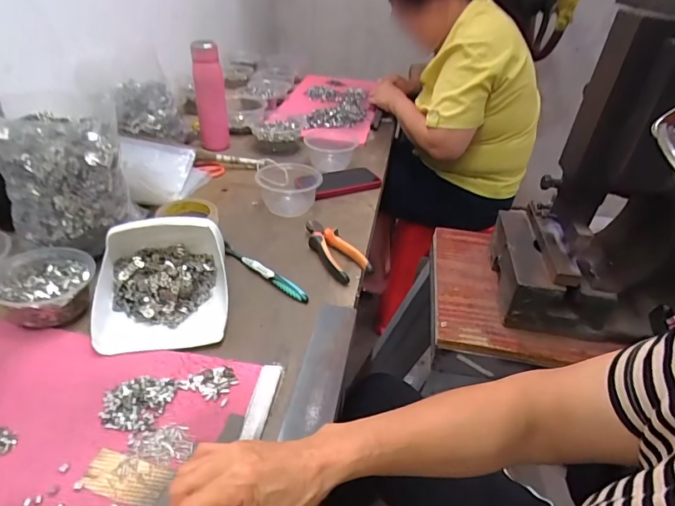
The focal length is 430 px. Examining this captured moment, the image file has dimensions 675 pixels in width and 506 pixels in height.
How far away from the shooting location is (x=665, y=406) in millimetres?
272

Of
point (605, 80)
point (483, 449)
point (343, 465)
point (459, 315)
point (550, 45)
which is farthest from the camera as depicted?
point (550, 45)

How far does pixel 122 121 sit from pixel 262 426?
71.0 cm

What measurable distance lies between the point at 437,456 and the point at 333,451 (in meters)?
0.096

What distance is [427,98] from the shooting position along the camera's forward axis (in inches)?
41.90

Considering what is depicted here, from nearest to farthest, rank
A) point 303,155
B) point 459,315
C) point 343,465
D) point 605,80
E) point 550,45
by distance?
point 343,465
point 605,80
point 459,315
point 303,155
point 550,45

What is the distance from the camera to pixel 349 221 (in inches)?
30.12

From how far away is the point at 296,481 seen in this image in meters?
0.320

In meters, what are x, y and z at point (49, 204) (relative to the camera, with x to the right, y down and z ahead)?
(-0.361, -0.061, 0.544)

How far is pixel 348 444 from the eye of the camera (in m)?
0.357

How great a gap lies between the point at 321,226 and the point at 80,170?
35.1 cm

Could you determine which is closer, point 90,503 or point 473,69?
point 90,503

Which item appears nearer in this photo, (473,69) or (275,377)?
(275,377)

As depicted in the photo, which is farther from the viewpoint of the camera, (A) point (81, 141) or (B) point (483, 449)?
(A) point (81, 141)

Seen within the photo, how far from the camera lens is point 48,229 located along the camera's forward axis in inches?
22.10

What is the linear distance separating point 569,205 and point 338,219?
0.358m

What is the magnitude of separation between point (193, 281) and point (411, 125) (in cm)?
79.8

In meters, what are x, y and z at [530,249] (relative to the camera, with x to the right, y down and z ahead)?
(0.292, -0.005, 0.655)

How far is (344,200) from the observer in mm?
829

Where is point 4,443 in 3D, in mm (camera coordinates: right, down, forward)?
(-302, 173, 393)

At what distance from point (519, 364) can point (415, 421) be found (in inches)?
10.75

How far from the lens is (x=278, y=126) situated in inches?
38.03

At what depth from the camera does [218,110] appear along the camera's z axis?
1028 mm
